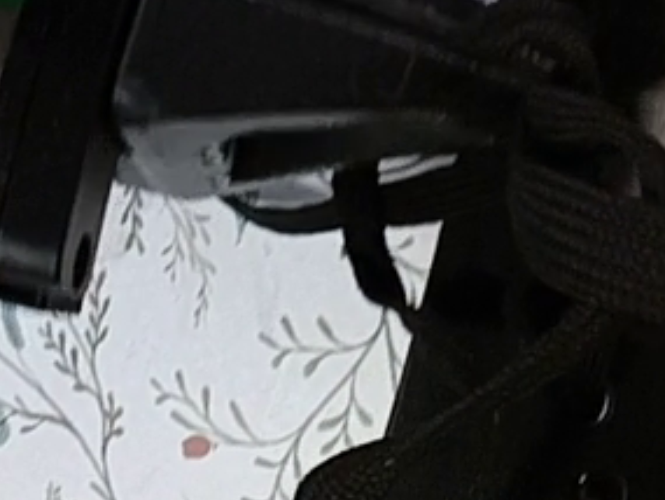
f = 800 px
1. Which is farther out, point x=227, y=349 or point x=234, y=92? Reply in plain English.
point x=227, y=349
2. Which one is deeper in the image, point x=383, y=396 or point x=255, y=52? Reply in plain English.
My answer is point x=383, y=396.
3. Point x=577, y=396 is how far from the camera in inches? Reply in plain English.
Somewhere near 4.9 inches.
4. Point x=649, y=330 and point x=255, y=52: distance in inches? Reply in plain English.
approx 2.9 inches
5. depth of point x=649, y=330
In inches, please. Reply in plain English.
About 4.6 inches.
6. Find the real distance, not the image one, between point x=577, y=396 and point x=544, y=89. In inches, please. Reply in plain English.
I'd say 1.9 inches.
